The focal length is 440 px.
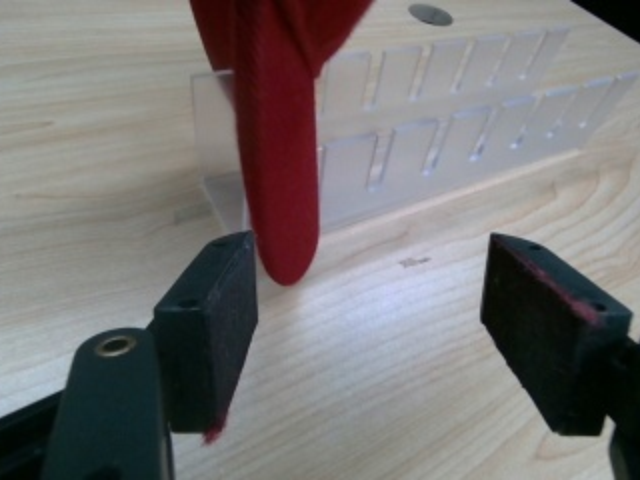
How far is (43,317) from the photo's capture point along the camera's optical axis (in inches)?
8.19

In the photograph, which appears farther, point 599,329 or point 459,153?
point 459,153

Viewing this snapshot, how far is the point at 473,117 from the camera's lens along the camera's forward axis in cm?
25.3

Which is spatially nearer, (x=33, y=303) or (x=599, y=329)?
(x=599, y=329)

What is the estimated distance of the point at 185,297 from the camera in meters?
0.07

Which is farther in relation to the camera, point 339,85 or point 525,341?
point 339,85

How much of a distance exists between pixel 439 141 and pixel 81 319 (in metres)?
0.21

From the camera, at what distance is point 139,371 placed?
0.06 m

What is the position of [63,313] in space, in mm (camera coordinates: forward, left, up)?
(212, 124, -35)

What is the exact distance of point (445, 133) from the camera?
0.831 ft

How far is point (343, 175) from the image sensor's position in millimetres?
237

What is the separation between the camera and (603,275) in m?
0.29

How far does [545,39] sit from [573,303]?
0.36 metres

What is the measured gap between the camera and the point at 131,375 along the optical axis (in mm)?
61

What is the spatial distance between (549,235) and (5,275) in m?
0.33

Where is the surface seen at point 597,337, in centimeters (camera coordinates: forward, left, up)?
(7.0, -4.5, -1.6)

